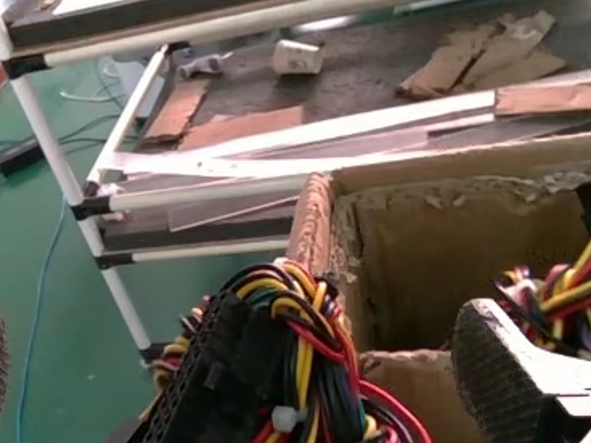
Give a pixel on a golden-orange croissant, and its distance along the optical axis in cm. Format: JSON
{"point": null, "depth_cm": null}
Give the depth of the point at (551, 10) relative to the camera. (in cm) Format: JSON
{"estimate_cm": 155.3}
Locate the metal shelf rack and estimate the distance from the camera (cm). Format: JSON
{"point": [395, 50], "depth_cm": 156.3}
